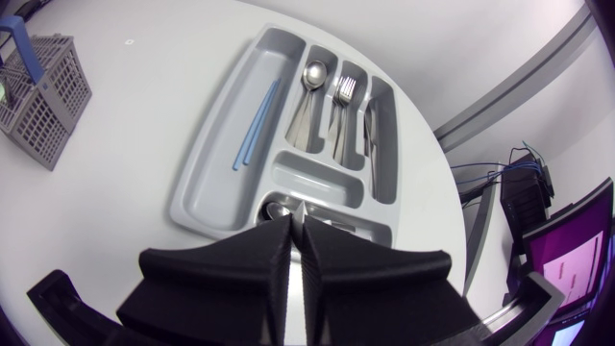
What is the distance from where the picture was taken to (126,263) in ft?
0.56

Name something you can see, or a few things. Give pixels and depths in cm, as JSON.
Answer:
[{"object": "drawer organizer", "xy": [207, 163], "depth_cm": 25.7}]

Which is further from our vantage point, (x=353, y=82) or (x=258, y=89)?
(x=353, y=82)

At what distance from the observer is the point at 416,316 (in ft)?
0.12

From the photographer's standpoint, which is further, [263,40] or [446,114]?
[446,114]

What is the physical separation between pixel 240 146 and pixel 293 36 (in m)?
0.23

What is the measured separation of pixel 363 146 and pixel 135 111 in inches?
14.62

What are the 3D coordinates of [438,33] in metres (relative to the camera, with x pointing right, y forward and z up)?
(0.399, 0.448, 0.368)

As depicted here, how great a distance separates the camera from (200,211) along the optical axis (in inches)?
9.16

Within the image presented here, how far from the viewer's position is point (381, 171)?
34.8cm

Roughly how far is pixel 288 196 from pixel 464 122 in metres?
0.50

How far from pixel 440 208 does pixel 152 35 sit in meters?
0.70

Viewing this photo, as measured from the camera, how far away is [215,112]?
241 mm

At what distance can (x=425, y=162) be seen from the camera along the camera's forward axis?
434 millimetres

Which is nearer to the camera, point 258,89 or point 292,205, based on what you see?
point 292,205

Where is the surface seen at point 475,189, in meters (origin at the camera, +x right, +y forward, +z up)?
(0.889, 0.832, -0.141)

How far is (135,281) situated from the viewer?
0.550ft

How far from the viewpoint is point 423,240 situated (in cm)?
34.3
